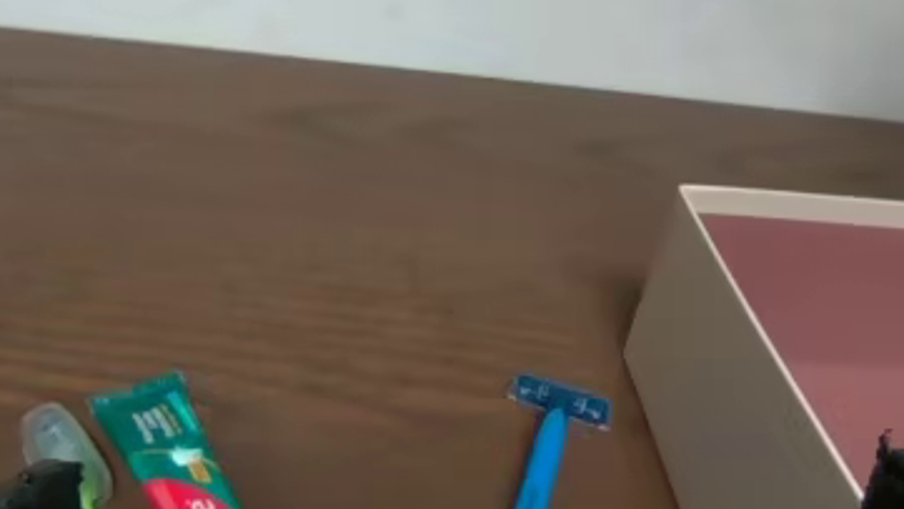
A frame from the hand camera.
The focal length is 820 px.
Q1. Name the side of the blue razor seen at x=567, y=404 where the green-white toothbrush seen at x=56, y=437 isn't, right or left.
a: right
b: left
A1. a

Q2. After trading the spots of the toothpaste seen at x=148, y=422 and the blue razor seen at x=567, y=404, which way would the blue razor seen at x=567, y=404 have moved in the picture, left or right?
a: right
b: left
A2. b

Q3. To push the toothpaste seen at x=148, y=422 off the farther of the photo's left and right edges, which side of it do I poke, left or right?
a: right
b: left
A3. b

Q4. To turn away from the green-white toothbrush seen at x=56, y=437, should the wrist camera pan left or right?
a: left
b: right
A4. b

